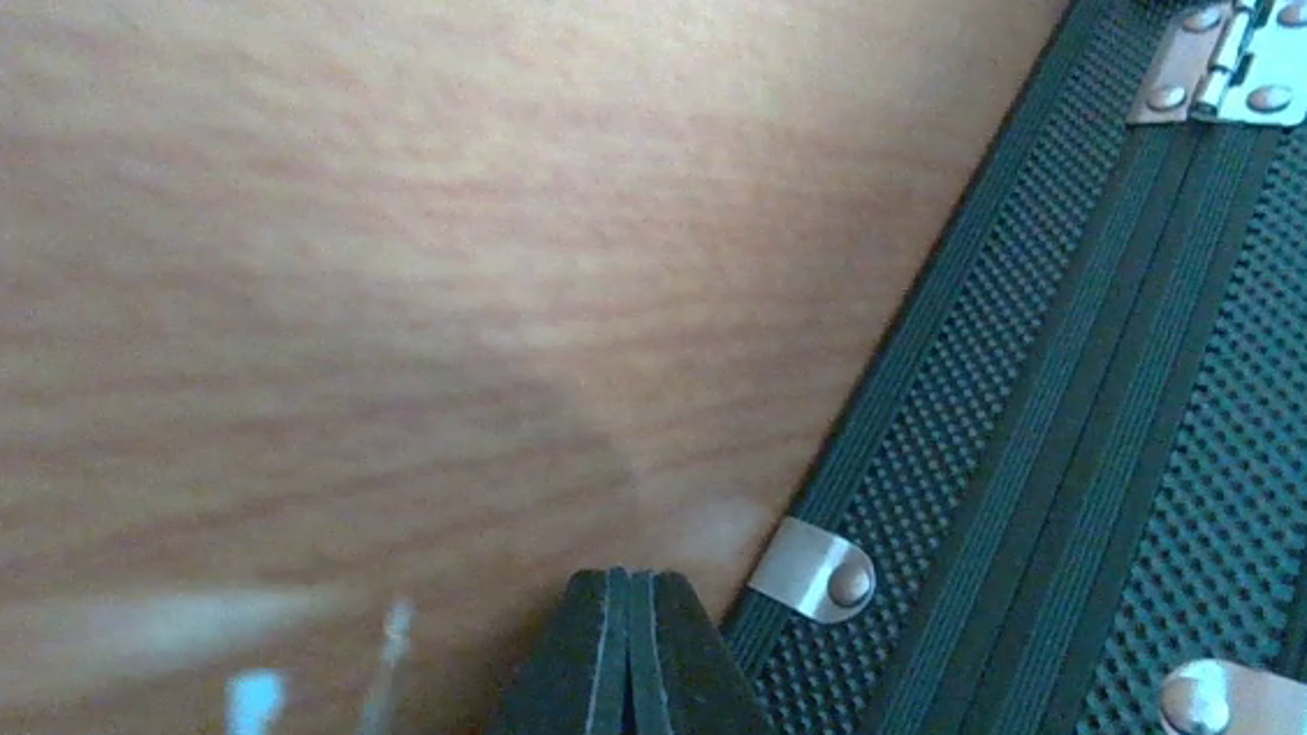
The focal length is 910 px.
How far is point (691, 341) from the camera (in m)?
0.095
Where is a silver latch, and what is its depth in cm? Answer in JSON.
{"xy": [1222, 66], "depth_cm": 12.2}
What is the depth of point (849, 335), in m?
0.119
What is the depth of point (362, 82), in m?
0.063
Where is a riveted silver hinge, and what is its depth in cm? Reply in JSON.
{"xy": [814, 573], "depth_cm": 10.7}
